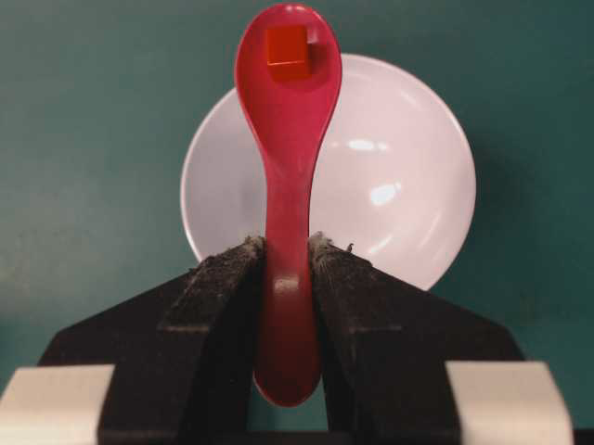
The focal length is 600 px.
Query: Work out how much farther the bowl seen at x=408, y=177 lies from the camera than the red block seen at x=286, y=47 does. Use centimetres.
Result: 19.3 centimeters
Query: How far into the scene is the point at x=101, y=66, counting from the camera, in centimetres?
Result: 43.7 centimeters
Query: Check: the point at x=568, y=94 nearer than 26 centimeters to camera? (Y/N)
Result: N
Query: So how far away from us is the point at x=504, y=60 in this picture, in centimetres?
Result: 40.0 centimeters
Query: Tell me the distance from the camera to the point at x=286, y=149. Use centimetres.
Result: 16.6 centimeters
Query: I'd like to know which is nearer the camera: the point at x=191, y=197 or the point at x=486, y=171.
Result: The point at x=191, y=197
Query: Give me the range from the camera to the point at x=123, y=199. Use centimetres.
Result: 40.3 centimeters
